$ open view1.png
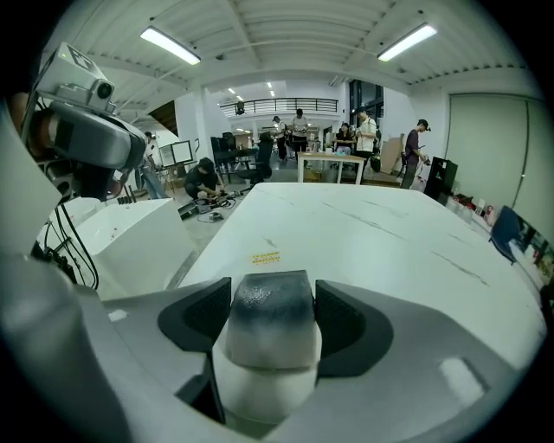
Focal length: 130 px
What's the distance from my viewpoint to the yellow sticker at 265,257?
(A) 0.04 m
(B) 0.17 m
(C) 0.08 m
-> B
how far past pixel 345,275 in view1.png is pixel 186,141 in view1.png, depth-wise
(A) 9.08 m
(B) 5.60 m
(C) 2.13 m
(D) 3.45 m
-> C
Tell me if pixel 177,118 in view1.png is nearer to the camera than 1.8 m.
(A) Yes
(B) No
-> B
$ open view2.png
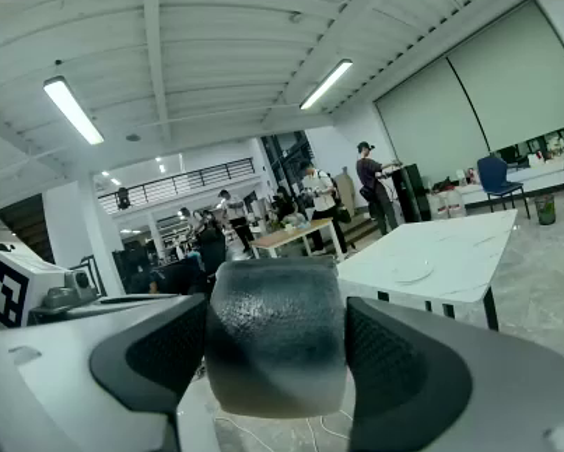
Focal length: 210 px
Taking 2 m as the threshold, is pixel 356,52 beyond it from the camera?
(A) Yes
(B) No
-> A
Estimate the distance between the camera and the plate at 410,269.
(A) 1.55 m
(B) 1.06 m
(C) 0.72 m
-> C
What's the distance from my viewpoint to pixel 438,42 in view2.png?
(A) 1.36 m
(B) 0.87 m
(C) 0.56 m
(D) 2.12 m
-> D
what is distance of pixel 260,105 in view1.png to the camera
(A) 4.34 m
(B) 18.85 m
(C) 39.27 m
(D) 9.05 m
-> A
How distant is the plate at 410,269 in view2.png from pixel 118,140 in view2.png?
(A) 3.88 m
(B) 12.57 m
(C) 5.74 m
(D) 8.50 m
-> A
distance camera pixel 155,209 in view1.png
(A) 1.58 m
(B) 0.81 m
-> B
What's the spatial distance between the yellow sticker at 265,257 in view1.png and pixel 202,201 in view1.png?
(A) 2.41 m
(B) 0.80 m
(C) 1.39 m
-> A
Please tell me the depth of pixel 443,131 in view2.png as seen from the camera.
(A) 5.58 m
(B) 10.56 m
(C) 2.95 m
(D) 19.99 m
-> C
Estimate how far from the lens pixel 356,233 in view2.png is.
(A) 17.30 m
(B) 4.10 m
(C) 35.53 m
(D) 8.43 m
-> B
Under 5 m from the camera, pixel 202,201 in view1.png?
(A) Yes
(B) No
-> A
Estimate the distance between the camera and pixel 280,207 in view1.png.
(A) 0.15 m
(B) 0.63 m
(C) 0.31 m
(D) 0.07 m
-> C
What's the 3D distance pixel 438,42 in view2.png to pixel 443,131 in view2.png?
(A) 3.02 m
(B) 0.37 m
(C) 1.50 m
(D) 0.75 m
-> C
